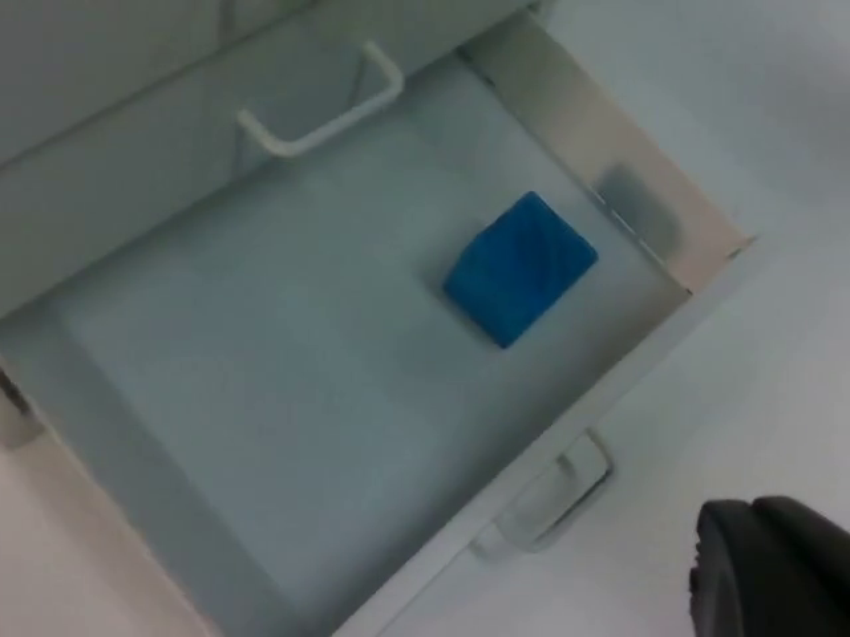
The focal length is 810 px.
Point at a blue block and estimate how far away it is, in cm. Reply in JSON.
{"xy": [529, 258], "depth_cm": 41.2}
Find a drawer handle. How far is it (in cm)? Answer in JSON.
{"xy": [284, 149], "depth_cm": 32.4}
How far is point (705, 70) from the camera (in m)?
0.555
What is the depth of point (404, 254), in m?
0.461
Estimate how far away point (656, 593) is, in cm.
39.1
